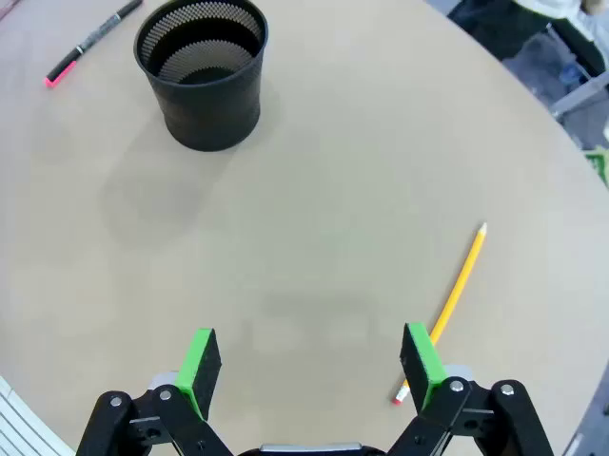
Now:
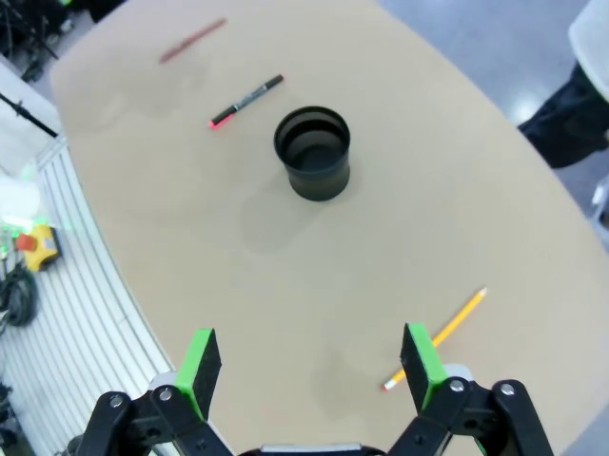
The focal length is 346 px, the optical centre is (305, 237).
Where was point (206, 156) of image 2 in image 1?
[43, 127]
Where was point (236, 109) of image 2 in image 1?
[80, 53]
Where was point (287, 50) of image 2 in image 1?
out of view
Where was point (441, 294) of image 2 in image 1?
[431, 248]
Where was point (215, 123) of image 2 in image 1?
[52, 79]
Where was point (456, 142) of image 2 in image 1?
[394, 45]
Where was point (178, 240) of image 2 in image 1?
[25, 265]
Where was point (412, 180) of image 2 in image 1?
[351, 96]
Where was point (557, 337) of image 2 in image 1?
[566, 265]
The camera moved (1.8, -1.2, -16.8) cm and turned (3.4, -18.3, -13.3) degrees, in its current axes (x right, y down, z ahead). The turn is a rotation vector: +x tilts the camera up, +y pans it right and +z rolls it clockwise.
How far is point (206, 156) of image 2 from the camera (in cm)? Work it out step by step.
Match in image 1: (43, 127)
Lens distortion: too large to triangulate
Estimated depth ≈ 48.2 cm
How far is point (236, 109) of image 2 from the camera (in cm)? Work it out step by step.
Match in image 1: (80, 53)
Lens distortion: too large to triangulate
Estimated depth ≈ 48.6 cm
